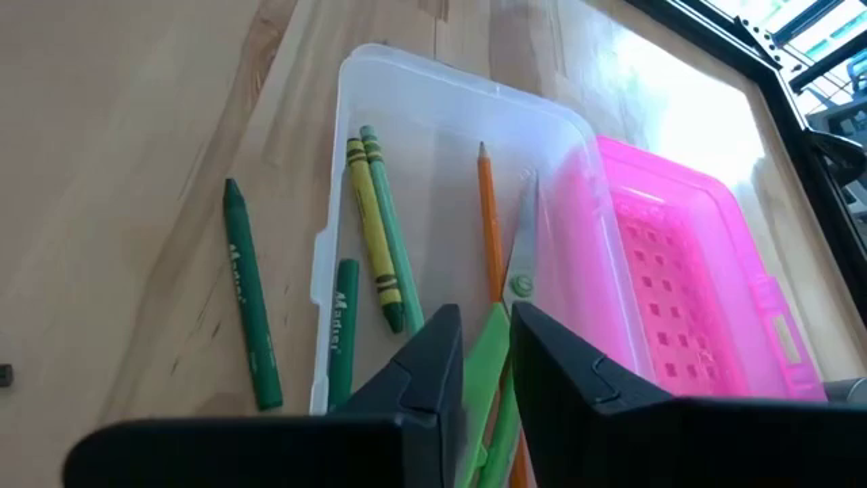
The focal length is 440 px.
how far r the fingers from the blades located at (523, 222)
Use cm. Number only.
13.3
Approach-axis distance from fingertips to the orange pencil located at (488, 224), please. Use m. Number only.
0.115
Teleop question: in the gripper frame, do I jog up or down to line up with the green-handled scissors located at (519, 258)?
down
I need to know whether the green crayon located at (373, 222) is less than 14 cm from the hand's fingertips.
yes
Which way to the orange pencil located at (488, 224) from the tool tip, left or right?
right
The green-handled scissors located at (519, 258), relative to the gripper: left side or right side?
right
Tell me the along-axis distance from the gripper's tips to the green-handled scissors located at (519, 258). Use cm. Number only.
10.9
